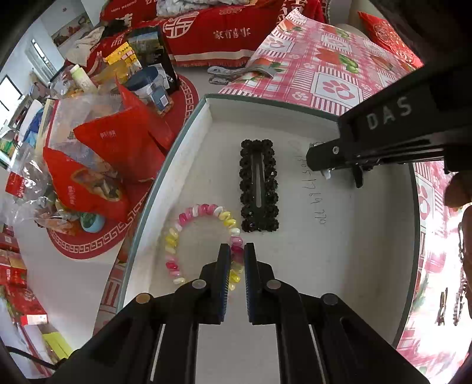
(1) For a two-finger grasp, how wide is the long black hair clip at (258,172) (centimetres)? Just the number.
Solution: 2.9
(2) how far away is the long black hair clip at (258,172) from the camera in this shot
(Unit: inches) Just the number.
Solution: 5.5
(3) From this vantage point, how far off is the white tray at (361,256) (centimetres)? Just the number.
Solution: 11.8
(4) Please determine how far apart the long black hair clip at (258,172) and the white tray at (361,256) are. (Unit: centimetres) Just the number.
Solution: 11.0
